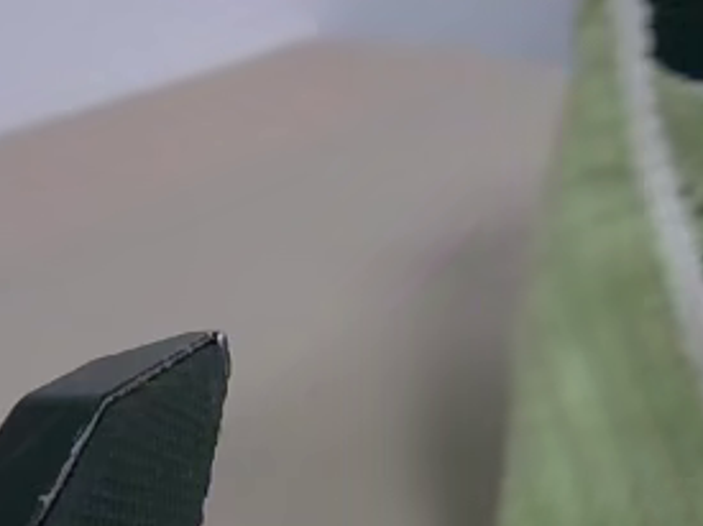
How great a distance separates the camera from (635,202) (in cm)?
25.7

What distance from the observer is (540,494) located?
245 millimetres

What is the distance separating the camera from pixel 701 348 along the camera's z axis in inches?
9.30

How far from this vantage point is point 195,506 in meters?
0.095

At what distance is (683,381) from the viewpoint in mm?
236

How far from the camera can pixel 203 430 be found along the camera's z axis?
9.9 centimetres
